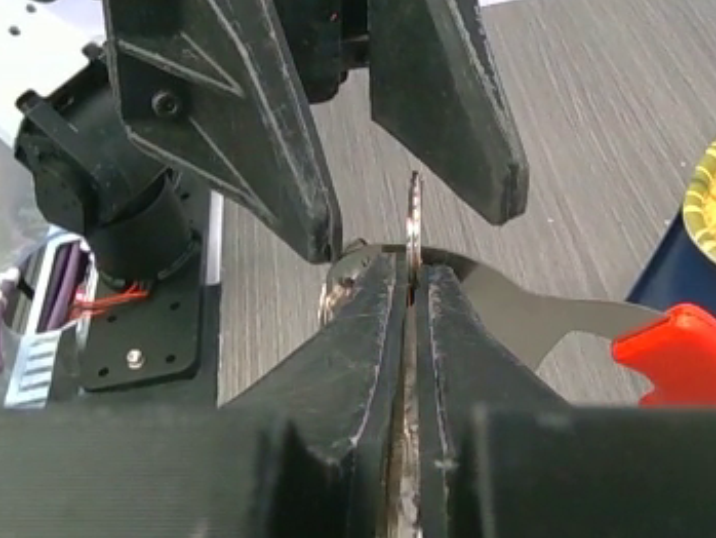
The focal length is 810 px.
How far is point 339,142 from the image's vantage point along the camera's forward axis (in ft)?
1.965

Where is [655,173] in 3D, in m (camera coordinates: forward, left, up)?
(0.516, -0.198, 0.063)

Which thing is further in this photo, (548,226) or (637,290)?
(548,226)

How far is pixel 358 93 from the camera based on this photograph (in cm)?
63.3

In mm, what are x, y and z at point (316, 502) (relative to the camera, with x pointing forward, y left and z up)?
(55, 3, -15)

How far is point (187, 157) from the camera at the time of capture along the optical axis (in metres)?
0.191

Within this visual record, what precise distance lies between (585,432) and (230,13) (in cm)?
13.7

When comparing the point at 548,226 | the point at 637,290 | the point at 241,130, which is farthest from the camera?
the point at 548,226

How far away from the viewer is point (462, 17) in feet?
0.565

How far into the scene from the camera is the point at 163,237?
19.83 inches

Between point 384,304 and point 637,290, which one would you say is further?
point 637,290

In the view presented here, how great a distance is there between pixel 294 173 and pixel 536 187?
403 mm

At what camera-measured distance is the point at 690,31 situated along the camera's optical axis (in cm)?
60.5

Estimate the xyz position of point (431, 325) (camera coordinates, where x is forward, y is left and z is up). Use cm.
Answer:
(10.9, -1.0, -0.7)

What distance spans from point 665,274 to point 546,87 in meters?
0.200

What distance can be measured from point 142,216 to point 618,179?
302mm

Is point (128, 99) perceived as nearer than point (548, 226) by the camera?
Yes

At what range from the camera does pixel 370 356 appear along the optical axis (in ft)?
0.329

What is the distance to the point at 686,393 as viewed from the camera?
145mm

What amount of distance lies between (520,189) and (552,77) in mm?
470

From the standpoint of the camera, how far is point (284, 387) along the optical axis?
0.091m

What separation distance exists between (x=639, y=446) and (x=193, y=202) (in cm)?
54.7

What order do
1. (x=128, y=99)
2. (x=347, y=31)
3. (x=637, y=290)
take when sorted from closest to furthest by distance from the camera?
1. (x=128, y=99)
2. (x=347, y=31)
3. (x=637, y=290)
